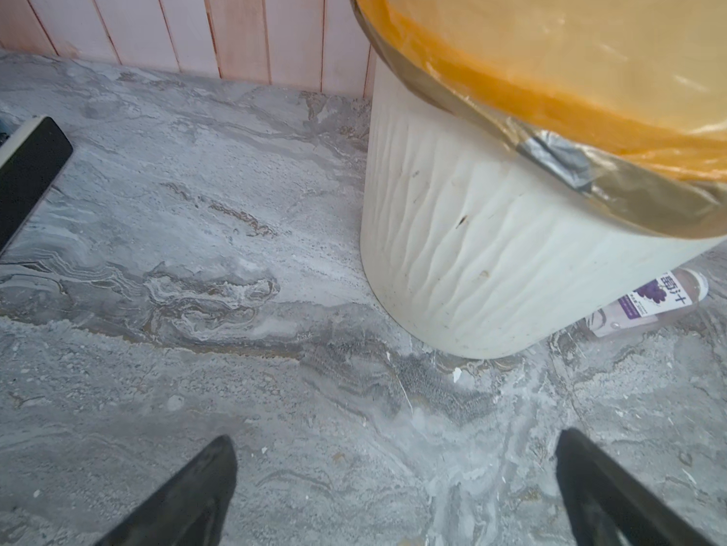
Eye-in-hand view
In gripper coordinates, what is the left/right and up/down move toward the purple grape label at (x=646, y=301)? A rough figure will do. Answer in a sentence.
Shift 25 centimeters to the right and 9 centimeters down.
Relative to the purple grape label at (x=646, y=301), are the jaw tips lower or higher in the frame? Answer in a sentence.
The jaw tips are lower in the frame.
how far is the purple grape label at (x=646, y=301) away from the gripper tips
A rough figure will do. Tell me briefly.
34 centimeters away.
